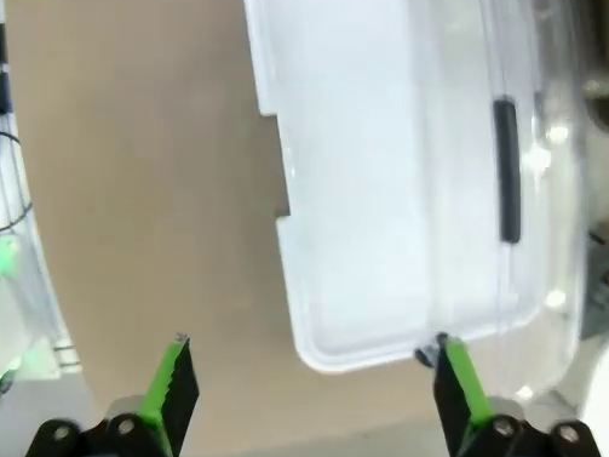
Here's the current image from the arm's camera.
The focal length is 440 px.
Q: Can you see whether pixel (449,50) or pixel (371,410) is farther from the camera?
A: pixel (371,410)
Q: What's the depth of pixel (264,100) in this frame? Measure in inches. A rough figure will do.
A: 15
Q: For this image, determine the depth of pixel (21,303). Measure in inches. A rough figure will do.
A: 20
Q: How far does the camera sit from pixel (559,158)? Measure in inches. A rough figure will do.
A: 16
Q: I want to know how far pixel (173,393) is from the camera. Measure in inches. A rough figure will do.
A: 5
Q: does pixel (242,167) sit further than 30 in away from the lens
A: nope
